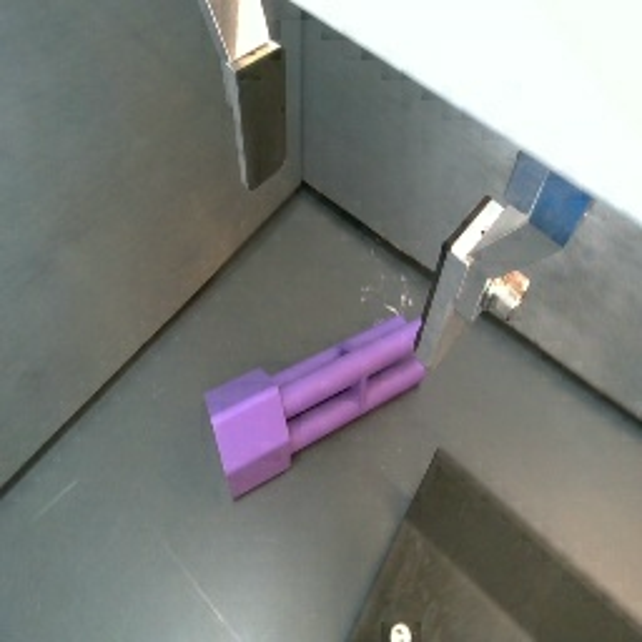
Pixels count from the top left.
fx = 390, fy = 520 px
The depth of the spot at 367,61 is 35.7 cm.
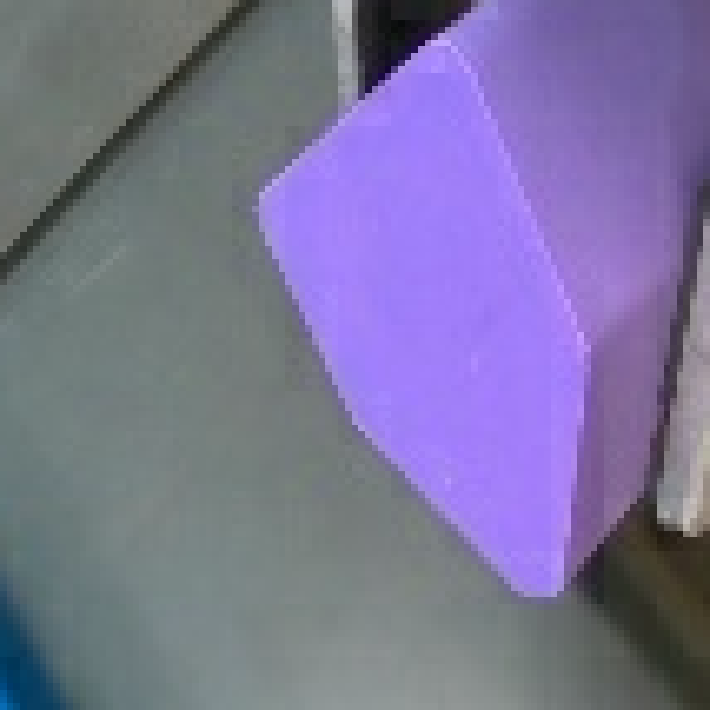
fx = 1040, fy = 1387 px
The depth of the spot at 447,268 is 12.7 cm.
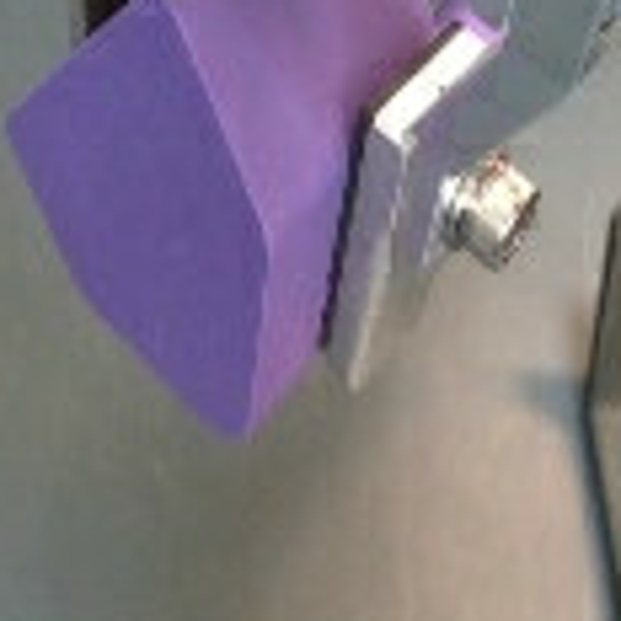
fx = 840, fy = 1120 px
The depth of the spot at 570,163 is 30.3 cm.
